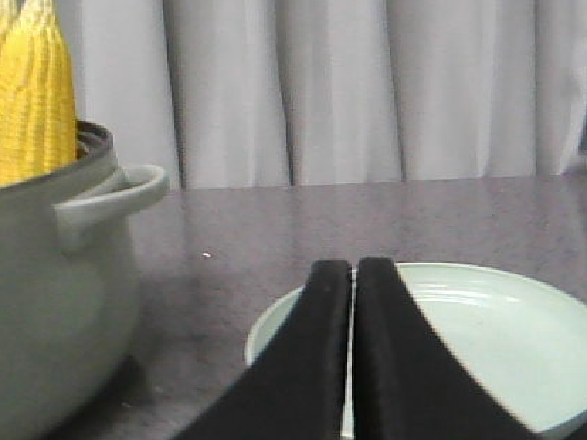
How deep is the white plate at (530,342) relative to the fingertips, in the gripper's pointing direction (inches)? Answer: 9.3 inches
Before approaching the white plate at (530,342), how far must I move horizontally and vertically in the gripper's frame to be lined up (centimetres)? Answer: right by 10.4 centimetres, down by 18.9 centimetres
